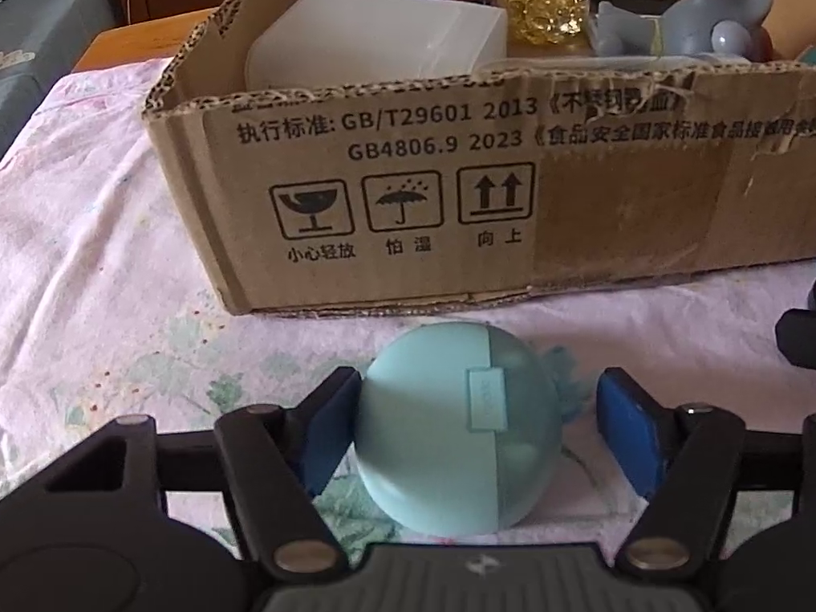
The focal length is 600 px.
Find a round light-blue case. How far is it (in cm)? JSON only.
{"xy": [459, 423], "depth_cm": 13.0}
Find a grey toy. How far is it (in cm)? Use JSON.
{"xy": [688, 23], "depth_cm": 20.2}
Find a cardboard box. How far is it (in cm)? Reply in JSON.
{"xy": [651, 214], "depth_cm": 16.6}
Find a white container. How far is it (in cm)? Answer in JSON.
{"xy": [377, 47], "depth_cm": 18.9}
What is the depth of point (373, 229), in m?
0.157
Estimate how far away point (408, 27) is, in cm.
19.7
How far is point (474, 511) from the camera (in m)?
0.121
